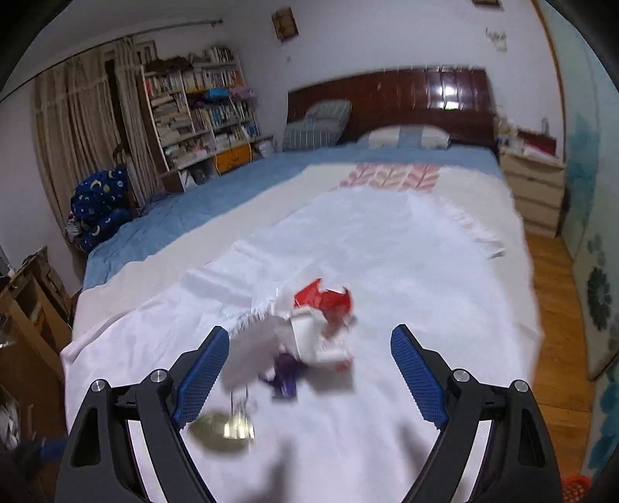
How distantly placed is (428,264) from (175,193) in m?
2.025

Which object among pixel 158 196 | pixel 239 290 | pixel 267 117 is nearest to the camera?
pixel 239 290

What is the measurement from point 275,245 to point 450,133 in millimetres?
1491

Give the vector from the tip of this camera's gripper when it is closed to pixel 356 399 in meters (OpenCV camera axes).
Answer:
(0.039, 0.076, 0.045)

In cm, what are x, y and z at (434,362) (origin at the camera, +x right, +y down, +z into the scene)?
(4.8, 3.7, 7.6)

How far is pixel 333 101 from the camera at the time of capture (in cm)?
158.8

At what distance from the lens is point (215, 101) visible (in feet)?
6.204

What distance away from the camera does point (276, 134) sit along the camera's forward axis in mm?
2297

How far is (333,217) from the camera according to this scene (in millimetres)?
550

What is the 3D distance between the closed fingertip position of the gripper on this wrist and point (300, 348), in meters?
0.055

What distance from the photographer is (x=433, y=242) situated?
1.146 feet

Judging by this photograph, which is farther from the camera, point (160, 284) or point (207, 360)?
point (160, 284)

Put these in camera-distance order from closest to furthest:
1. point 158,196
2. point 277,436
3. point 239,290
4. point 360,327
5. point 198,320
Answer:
point 277,436 → point 360,327 → point 198,320 → point 239,290 → point 158,196

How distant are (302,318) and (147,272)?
517 mm

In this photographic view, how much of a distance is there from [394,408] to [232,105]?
2.793 m

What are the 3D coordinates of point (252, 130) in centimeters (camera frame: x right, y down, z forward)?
(-64.5, -153.7, 233.4)

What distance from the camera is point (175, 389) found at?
0.204ft

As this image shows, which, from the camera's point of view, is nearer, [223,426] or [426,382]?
[426,382]

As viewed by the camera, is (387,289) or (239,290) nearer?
(387,289)

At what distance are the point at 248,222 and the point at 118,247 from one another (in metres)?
0.706

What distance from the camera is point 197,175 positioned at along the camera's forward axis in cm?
184.1

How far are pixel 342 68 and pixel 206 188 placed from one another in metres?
1.518

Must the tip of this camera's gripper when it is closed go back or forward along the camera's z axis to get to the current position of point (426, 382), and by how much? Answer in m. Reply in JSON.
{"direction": "back", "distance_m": 0.058}

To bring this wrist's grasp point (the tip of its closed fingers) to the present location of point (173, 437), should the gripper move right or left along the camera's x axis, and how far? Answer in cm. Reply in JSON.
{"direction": "left", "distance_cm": 3.7}

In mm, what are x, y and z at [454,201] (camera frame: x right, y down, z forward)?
(353, -156, 486)

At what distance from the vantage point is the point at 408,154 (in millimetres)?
1017

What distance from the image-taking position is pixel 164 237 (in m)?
0.719
